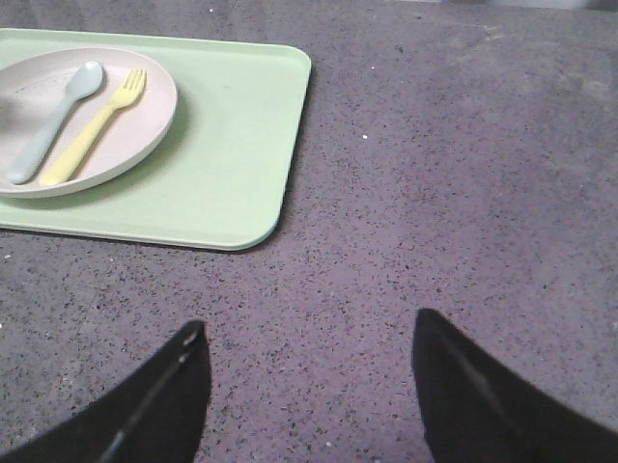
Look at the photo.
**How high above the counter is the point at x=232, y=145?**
~0.0 centimeters

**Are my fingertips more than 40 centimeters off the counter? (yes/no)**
no

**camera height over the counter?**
~28.7 centimeters

